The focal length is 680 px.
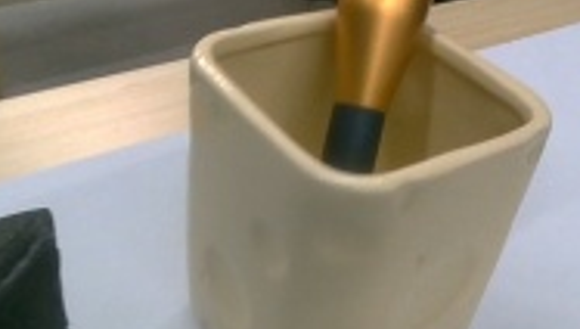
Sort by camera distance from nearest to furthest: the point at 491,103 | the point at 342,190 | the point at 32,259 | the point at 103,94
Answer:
the point at 32,259
the point at 342,190
the point at 491,103
the point at 103,94

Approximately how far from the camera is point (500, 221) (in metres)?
0.189

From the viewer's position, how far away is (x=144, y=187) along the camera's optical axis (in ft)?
1.007

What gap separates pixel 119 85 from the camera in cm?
41.6

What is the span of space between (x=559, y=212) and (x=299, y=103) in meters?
0.170

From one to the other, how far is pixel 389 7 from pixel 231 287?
0.312 feet

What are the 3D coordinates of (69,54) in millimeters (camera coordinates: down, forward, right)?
(-263, 1631, -528)

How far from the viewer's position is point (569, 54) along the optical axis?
46.9 cm

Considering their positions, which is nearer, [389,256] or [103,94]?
[389,256]

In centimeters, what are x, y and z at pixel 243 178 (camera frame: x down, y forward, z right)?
(0.4, 17.4, -1.2)

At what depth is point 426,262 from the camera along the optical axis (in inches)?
6.87

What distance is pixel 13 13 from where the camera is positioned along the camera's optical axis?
1.620 metres

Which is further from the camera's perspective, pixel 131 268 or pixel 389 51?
pixel 131 268

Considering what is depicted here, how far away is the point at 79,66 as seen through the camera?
162.3 cm

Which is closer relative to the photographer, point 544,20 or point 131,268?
point 131,268

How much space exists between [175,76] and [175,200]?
0.149 m

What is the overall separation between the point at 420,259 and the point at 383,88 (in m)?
0.057

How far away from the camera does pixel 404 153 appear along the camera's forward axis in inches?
9.30

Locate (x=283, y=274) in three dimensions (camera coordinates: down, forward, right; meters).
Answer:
(0.028, 0.172, -0.002)

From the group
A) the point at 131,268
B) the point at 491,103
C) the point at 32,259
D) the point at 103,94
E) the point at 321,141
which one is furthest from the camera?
the point at 103,94

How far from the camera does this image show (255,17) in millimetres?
1919

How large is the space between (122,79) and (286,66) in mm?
232

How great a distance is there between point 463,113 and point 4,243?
0.156 meters
